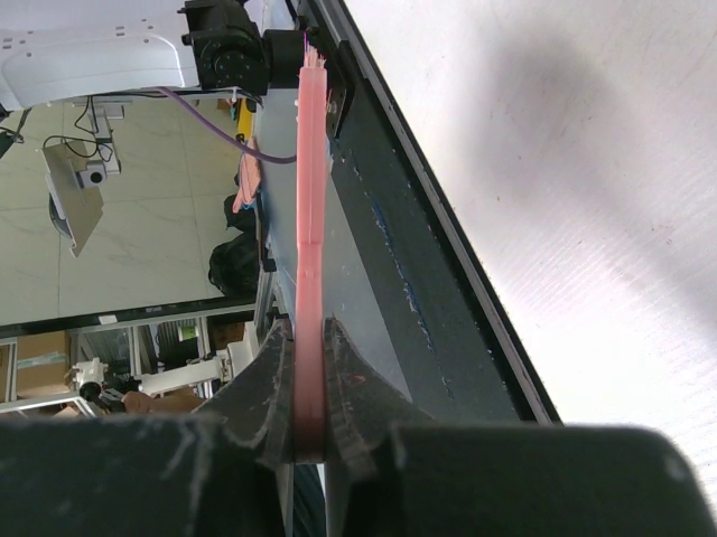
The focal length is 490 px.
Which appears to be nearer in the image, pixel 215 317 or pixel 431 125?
pixel 431 125

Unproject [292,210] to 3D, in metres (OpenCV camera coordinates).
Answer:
(-0.108, -0.093, 0.762)

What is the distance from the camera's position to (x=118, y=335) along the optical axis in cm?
277.3

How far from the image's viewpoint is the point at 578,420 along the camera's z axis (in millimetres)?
258

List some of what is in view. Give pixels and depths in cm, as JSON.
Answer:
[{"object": "brush", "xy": [310, 224], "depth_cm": 13.5}]

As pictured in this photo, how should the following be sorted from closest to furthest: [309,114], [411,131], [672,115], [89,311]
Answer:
[309,114] < [672,115] < [411,131] < [89,311]

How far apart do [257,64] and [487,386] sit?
0.394 m

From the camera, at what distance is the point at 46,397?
93.93 inches

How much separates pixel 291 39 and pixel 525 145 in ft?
1.212

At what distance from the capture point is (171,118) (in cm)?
342.6

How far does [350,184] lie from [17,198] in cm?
318.9

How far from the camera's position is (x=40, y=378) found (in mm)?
2410

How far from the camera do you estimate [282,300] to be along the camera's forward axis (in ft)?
2.945

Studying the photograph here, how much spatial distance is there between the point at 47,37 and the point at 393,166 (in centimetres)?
36.0

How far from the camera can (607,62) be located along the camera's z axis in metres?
0.219

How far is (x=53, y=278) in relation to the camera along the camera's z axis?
8.818 feet

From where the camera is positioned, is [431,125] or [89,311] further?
[89,311]

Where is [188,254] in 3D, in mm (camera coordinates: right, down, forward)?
(-1097, -94, 2989)
